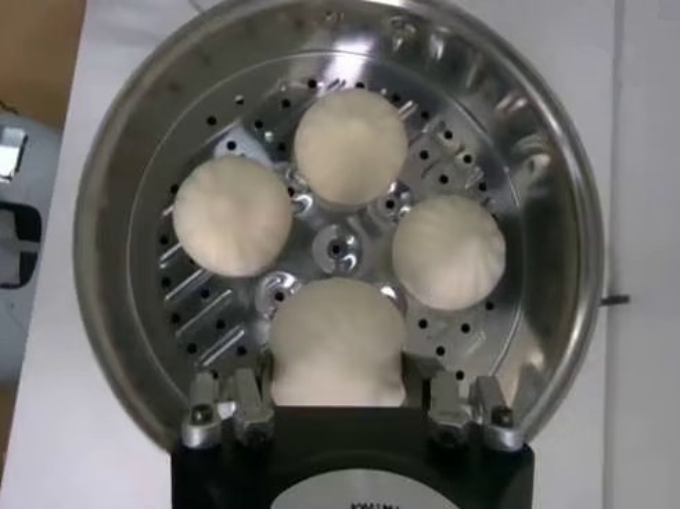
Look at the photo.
In the depth comparison of the spot at pixel (x=51, y=426) and the spot at pixel (x=326, y=277), the closer one is the spot at pixel (x=326, y=277).
The spot at pixel (x=665, y=80) has a depth from the camera of five hundred sixty-three millimetres.
The distance from the spot at pixel (x=665, y=80) to the spot at pixel (x=506, y=274) is four hundred ten millimetres.
The depth at the spot at pixel (x=53, y=228) is four hundred forty-two millimetres.
